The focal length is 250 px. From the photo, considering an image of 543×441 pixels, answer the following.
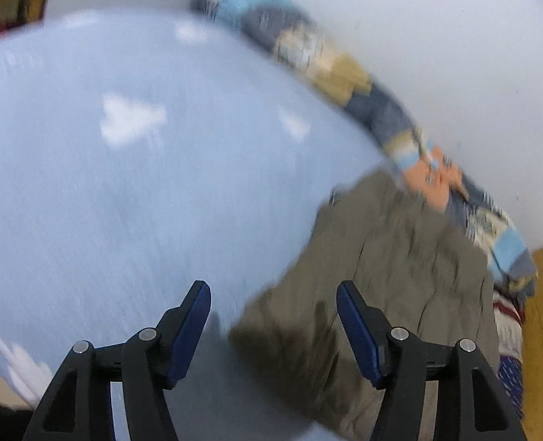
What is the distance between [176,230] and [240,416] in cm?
19.0

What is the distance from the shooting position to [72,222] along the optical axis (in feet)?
0.58

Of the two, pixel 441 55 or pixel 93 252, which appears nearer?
pixel 93 252

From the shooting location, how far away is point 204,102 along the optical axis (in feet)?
1.17

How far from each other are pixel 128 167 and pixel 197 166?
3.40 inches

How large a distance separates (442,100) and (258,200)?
3.320 ft

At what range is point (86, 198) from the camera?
0.19 metres

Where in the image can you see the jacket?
[379,296]

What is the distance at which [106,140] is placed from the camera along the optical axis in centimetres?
23.3

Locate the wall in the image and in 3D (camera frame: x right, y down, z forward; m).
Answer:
(455, 65), at (0.769, -0.650, 0.647)

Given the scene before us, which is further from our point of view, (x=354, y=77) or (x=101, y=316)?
(x=354, y=77)

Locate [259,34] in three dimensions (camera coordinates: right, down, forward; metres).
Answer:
(-0.035, -0.519, 0.542)

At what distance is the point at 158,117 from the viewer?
0.958ft

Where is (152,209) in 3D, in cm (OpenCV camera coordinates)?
(-12.2, -1.1, 23.0)

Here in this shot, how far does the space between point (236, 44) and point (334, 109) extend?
33.3 centimetres

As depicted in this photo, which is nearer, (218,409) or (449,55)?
(218,409)

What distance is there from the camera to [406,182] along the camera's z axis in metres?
0.60

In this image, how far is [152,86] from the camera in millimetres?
315

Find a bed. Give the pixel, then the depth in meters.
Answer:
[96,192], 0.202 meters

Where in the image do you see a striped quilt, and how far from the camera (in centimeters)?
[356, 85], 57.2 centimeters

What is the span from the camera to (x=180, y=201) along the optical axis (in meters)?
0.25
